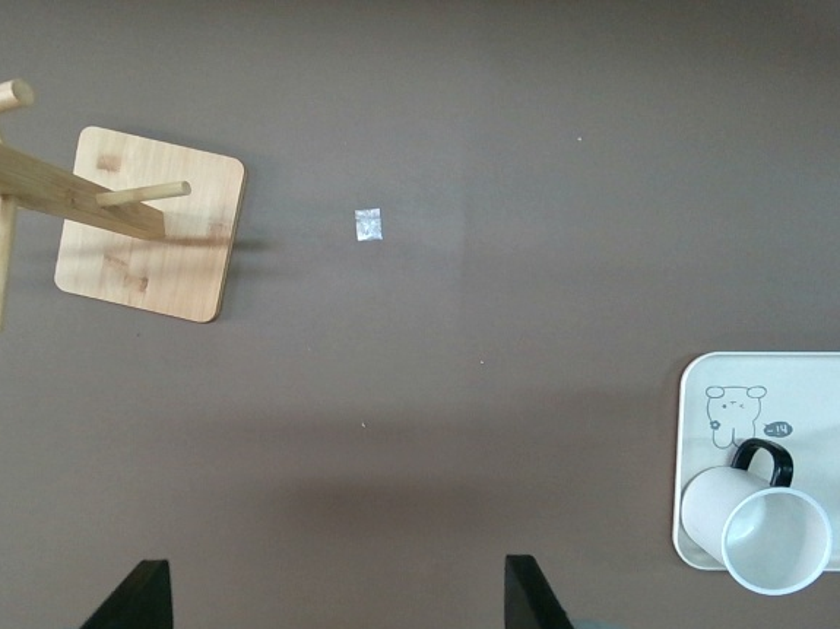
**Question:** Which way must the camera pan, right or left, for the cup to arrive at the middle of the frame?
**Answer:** Right

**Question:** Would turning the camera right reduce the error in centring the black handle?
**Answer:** Yes

